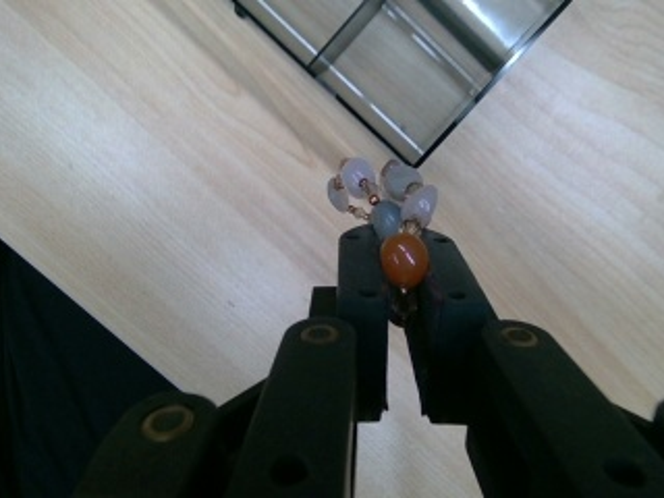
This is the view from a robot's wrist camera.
Camera distance of the compartment box at pixel (405, 63)?
~21.2 centimetres

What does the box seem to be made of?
It seems to be made of clear glass or plastic with dark edges.

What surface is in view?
It is a light surface with a wood grain.

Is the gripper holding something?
Yes, it is holding a string of beads.

